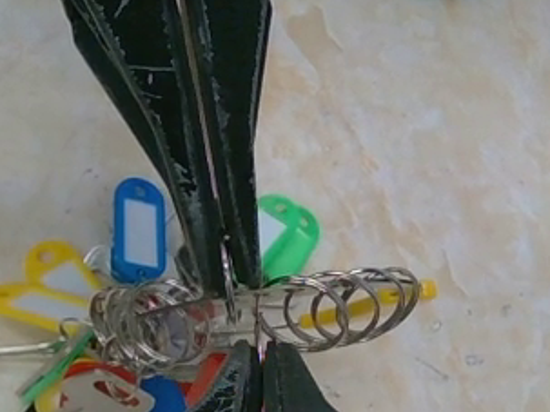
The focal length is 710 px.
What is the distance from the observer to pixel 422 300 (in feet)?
1.117

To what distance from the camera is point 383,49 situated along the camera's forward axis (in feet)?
1.335

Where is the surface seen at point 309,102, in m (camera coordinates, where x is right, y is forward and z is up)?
(0.018, 0.368, 0.052)

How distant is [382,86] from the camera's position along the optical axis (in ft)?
1.292

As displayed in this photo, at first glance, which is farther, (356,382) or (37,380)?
(356,382)

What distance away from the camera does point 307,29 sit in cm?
38.9

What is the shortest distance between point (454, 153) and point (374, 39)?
79mm

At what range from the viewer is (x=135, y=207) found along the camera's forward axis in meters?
0.298

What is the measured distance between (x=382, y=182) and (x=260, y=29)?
0.236 m

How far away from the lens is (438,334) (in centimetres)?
33.9

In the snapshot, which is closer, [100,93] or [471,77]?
[100,93]

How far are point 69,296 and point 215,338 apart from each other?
118mm

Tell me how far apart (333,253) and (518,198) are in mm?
131

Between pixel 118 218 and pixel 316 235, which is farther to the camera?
pixel 316 235

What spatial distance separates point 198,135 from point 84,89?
191 mm

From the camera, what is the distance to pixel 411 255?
353mm

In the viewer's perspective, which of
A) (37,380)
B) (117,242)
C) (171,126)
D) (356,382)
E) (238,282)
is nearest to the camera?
(171,126)

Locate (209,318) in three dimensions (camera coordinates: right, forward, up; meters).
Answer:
(-0.016, 0.172, -0.027)

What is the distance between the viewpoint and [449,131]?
0.401 m

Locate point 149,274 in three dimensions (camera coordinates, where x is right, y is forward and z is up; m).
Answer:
(-0.050, 0.286, -0.028)

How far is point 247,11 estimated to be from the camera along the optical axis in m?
0.134

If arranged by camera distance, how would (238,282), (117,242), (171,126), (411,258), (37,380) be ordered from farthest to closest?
(411,258) > (117,242) > (37,380) > (238,282) > (171,126)

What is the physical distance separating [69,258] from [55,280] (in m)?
0.011
